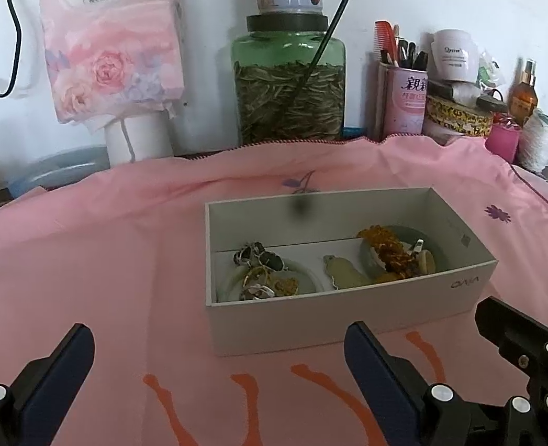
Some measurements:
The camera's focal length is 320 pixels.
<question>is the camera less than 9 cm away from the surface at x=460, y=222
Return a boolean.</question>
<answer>false</answer>
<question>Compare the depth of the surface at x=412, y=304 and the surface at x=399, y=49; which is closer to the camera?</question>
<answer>surface at x=412, y=304</answer>
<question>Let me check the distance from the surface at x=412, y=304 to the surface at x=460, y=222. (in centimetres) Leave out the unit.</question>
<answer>8.4</answer>
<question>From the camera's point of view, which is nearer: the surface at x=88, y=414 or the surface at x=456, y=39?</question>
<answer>surface at x=88, y=414</answer>
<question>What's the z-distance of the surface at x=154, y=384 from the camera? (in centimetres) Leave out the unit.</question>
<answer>15.6</answer>
